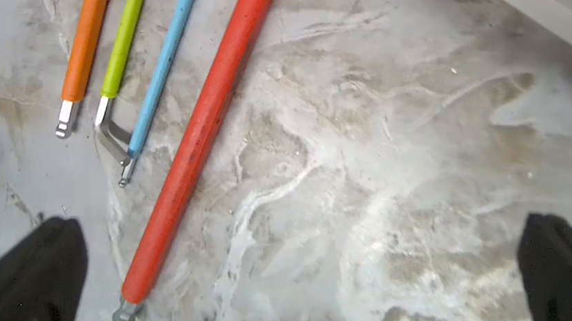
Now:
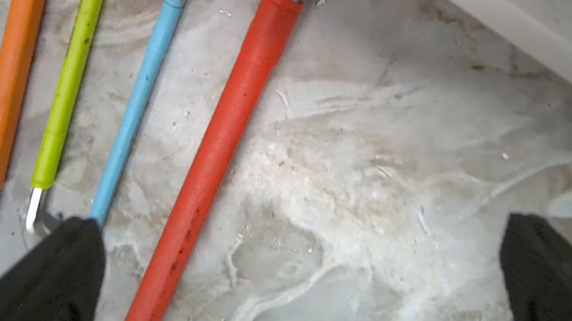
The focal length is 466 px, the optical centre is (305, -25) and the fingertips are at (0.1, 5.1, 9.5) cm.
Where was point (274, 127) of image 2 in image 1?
[273, 49]
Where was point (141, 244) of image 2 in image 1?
[174, 146]
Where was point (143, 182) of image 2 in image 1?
[178, 95]
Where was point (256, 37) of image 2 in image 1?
out of view
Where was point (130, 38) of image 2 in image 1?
out of view
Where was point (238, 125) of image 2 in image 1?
[241, 49]
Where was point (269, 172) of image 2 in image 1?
[267, 86]
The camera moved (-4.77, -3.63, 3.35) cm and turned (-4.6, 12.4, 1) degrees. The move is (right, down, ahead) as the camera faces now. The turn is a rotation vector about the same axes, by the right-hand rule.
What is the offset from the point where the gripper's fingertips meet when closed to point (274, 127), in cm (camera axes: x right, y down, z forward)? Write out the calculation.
In image 1: (273, 49)
Lens distortion: small
With the camera's turn undone = (273, 49) rotated by (4.6, -12.4, -1) degrees = (170, 14)
Parallax in y = 14 - 127 = -113 px
Pixels from centre = 14 - (-25) = 39 px
Depth = (focal length * move down - pixels from centre * move ahead) / parallax = (466 * (-3.63) - 39 * 3.35) / (-113) = (-1691.58 - 130.65) / (-113) = -1822.23 / (-113) = 16.1 cm
Right of the camera ≈ -1.1 cm
Down from the camera ≈ 4.9 cm
Offset = (right, down, depth) - fingertips = (-1.1, 4.9, 16.1) - (0.1, 5.1, 9.5) = (-1.2, -0.2, 6.6) cm
Would the fingertips close on that exact spot? no
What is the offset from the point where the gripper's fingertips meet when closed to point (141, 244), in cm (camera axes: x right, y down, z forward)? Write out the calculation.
In image 1: (174, 146)
Lens distortion: small
With the camera's turn undone = (174, 146) rotated by (4.6, -12.4, -1) degrees = (65, 121)
Parallax in y = 121 - 244 = -123 px
Pixels from centre = 121 - (-25) = 146 px
Depth = (focal length * move down - pixels from centre * move ahead) / parallax = (466 * (-3.63) - 146 * 3.35) / (-123) = (-1691.58 - 489.1) / (-123) = -2180.68 / (-123) = 17.7 cm
Right of the camera ≈ -6.2 cm
Down from the camera ≈ 9.6 cm
Offset = (right, down, depth) - fingertips = (-6.2, 9.6, 17.7) - (0.1, 5.1, 9.5) = (-6.3, 4.5, 8.2) cm
Would the fingertips close on that exact spot? no
